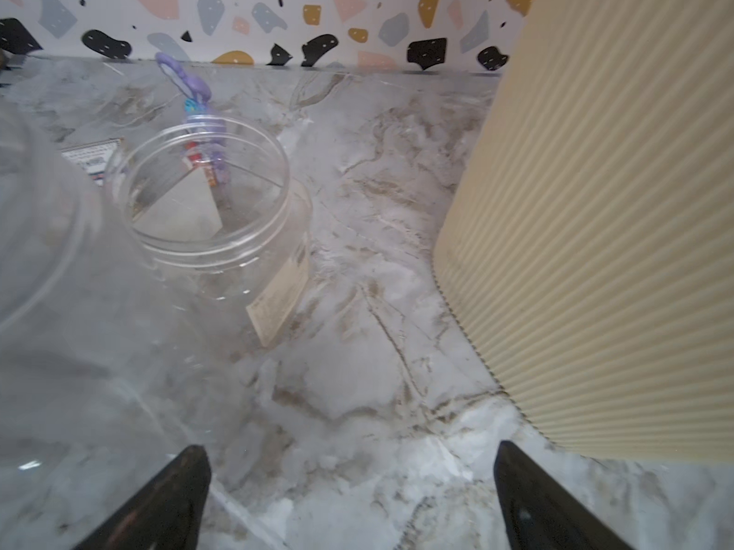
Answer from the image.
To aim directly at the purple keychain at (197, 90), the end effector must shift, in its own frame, up.
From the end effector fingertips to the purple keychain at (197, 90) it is 245mm.
